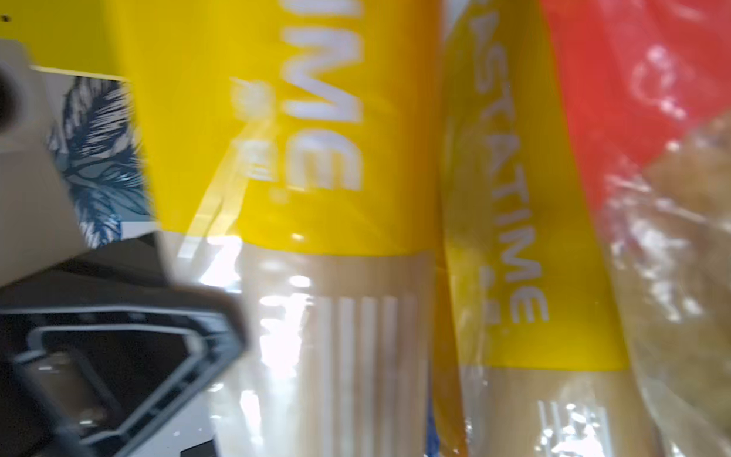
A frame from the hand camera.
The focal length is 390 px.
Where along the depth axis is the spot at (x=51, y=53), counting from the camera?

approximately 43.7cm

From where the camera stands, is the spot at (x=4, y=29) or the spot at (x=633, y=440) closer?

the spot at (x=633, y=440)

How much is the distance from the spot at (x=278, y=60) to the spot at (x=521, y=162)?

approximately 8.8cm

Which one is closer to the lens, the spot at (x=521, y=162) or the spot at (x=278, y=60), in this image?

the spot at (x=278, y=60)

